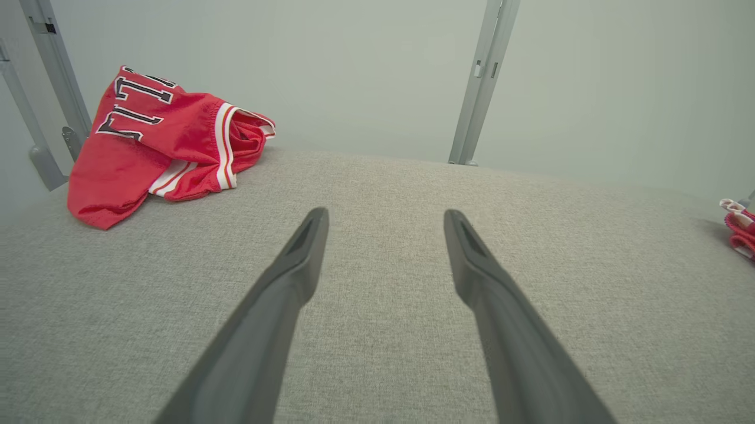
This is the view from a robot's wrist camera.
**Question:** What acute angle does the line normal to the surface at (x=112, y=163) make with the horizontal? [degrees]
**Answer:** 57

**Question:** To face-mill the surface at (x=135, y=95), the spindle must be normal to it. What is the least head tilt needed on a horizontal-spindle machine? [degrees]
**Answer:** 37

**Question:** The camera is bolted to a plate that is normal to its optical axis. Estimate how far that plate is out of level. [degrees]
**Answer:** 53

